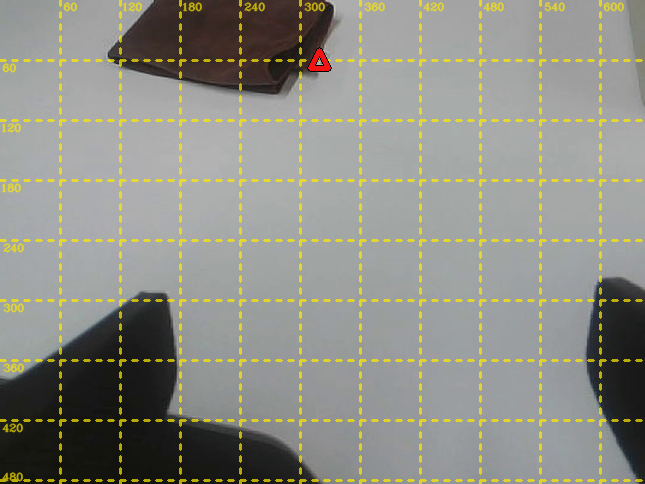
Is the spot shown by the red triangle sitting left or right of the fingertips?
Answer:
left
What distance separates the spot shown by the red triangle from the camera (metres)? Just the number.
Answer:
0.434
